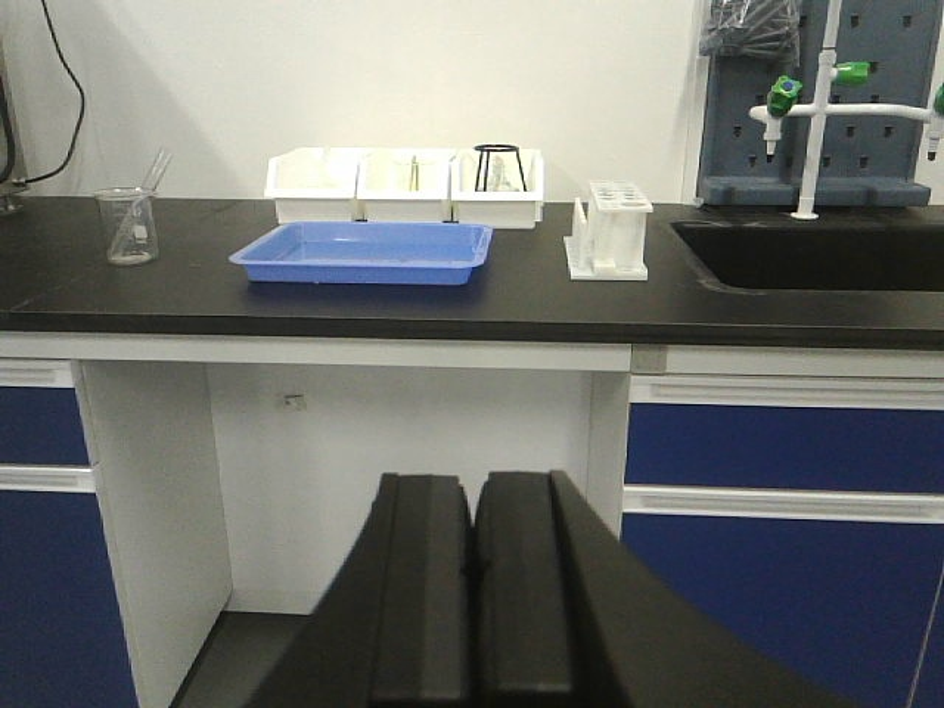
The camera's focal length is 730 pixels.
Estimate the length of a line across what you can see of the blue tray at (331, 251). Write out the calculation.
Actual size ≈ 32.5 cm
Endpoints: (241, 250), (486, 254)
Size in pixels = √((486 - 241)² + (254 - 250)²) = 245 px
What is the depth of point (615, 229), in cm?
92.8
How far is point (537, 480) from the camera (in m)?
0.115
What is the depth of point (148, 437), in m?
1.055
